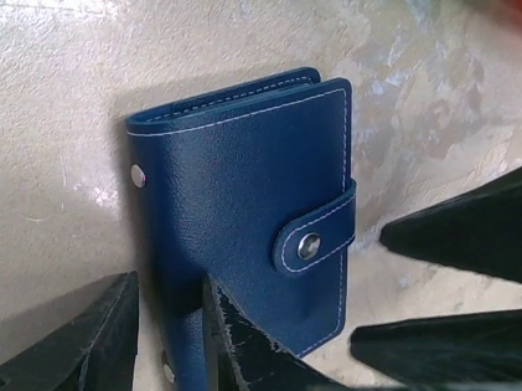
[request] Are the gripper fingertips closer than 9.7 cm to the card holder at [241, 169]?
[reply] Yes.
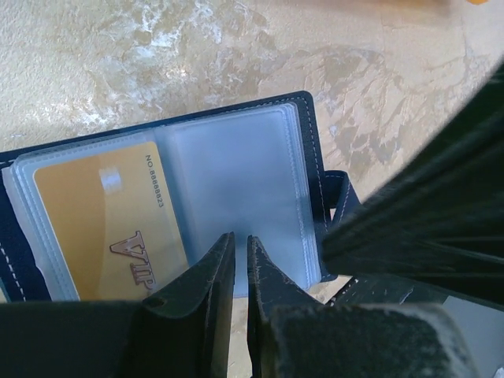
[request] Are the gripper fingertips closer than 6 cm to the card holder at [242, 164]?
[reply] Yes.
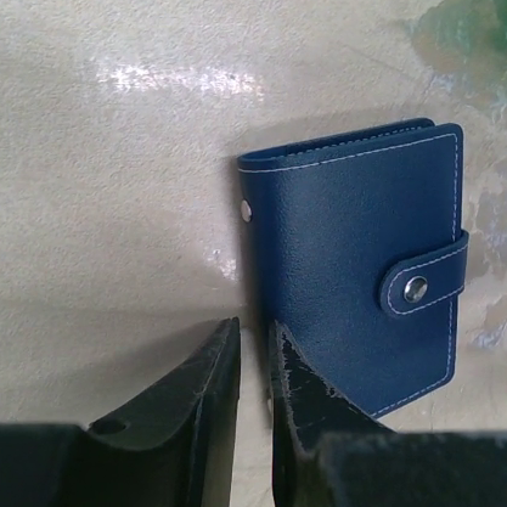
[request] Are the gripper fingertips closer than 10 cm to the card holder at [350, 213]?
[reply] Yes.
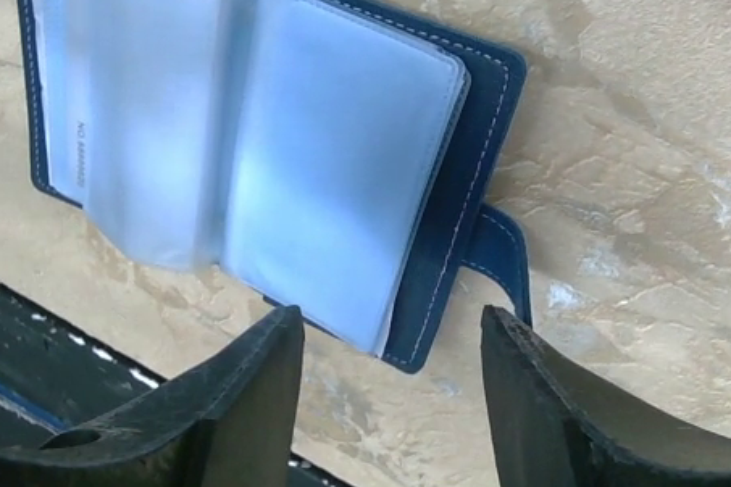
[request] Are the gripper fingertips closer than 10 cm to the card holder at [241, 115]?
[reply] Yes.
